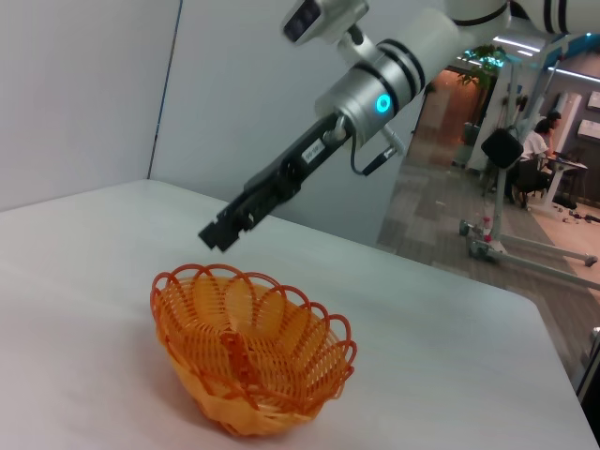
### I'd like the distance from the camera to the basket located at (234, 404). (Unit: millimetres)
About 306 millimetres

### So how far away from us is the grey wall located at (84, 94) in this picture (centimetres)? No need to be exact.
About 64 centimetres

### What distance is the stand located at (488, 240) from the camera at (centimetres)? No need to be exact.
About 389 centimetres

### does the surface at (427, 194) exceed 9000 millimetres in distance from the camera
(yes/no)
No

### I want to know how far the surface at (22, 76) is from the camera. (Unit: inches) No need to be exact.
About 21 inches

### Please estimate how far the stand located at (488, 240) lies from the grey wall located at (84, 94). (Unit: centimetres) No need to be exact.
About 361 centimetres

